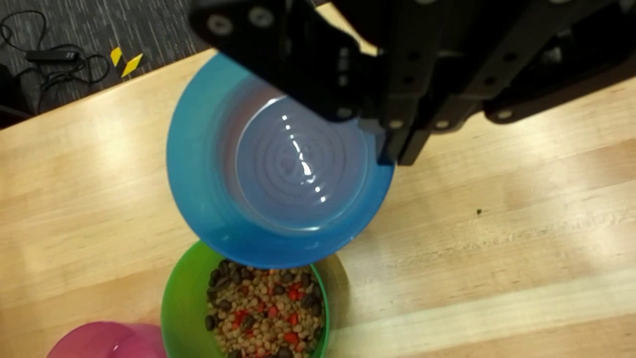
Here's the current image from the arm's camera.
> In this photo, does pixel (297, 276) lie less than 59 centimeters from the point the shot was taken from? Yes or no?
yes
